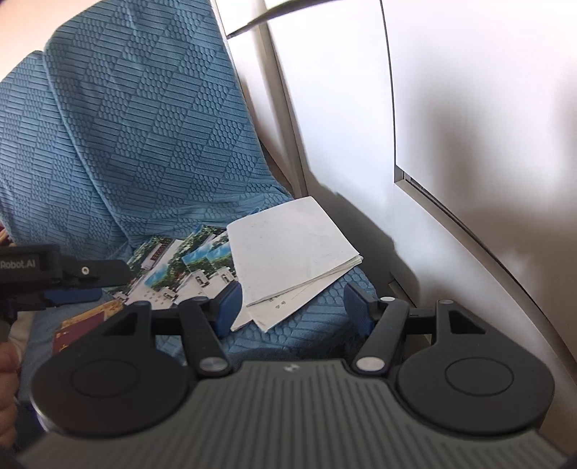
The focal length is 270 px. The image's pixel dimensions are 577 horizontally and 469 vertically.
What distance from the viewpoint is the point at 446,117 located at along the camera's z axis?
184 millimetres

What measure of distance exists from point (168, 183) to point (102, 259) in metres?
0.24

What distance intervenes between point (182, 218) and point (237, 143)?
0.19m

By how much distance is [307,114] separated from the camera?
453 millimetres

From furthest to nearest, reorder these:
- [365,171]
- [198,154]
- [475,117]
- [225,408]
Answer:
[198,154] > [365,171] > [475,117] > [225,408]

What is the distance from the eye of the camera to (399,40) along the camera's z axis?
0.18m

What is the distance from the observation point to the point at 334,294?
313mm

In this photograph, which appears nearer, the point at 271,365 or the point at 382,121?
the point at 271,365

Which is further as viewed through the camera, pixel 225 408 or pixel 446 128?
pixel 446 128

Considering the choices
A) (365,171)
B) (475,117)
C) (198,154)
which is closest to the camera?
(475,117)

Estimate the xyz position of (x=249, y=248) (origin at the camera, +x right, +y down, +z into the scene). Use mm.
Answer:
(-69, 28, 400)

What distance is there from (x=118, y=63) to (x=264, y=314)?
487 mm

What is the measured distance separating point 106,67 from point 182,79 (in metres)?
0.15

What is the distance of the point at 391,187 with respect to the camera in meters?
0.32

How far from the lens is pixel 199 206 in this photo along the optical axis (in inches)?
20.10

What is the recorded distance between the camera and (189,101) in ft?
1.38

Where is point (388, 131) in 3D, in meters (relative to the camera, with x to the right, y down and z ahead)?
(0.105, -0.111, 0.273)

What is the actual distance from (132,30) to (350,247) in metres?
0.52

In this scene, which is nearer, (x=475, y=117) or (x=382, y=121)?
(x=475, y=117)

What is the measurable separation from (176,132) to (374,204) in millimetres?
371

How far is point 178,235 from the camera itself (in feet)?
1.62

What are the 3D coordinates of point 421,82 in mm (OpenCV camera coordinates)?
(110, -129, 189)

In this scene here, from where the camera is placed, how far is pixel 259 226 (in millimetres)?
430
